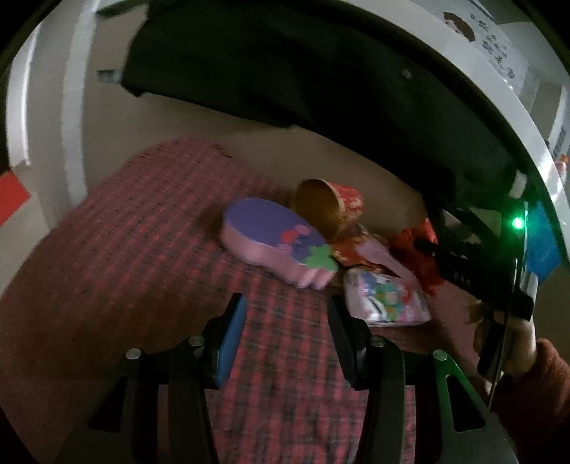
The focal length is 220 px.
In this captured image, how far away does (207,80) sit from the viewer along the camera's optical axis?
0.203 metres

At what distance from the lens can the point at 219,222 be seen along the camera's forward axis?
0.217m

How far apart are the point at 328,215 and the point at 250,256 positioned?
9.6cm

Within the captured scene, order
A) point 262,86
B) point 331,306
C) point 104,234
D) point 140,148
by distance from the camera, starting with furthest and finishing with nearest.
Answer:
point 140,148 > point 262,86 > point 104,234 > point 331,306

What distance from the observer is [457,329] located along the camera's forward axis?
0.771 ft

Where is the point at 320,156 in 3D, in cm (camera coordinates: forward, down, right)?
(28.2, -11.5, 4.8)

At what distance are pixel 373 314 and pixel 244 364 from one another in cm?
11.5

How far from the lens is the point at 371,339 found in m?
0.077

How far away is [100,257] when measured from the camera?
13.4 centimetres

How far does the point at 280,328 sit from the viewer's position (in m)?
0.160

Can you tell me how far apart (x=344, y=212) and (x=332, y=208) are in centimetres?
1.3

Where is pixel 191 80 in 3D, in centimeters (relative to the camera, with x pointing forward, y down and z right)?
(20.1, -19.9, -11.8)

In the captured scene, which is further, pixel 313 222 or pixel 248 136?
pixel 248 136

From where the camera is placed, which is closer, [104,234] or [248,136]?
[104,234]

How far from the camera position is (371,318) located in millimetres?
173

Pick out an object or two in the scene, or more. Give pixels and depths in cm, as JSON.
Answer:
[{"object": "red checked cloth", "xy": [142, 250], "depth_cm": 15.8}, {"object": "black cloth", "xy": [285, 71], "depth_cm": 20.1}, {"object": "red paper cup", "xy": [335, 211], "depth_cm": 22.2}, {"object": "crumpled red plastic bag", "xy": [425, 268], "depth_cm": 22.4}, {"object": "pink printed wrapper", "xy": [385, 296], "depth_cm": 19.2}]

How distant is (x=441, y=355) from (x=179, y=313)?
0.157m

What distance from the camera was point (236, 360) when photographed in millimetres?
130
